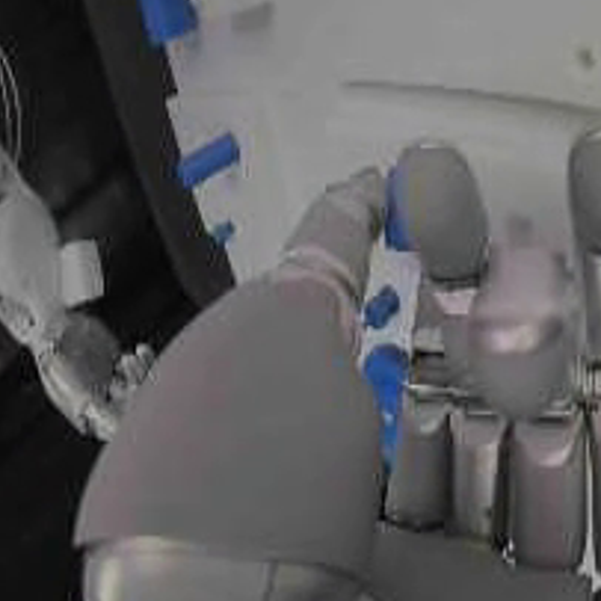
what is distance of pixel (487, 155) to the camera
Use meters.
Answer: I'd estimate 0.110 m.
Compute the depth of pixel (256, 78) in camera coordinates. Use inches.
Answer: That's 8.3 in.
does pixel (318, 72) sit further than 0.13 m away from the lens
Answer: yes
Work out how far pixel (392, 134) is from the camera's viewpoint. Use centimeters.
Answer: It's about 14.2 cm away.
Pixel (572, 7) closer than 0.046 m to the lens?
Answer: no
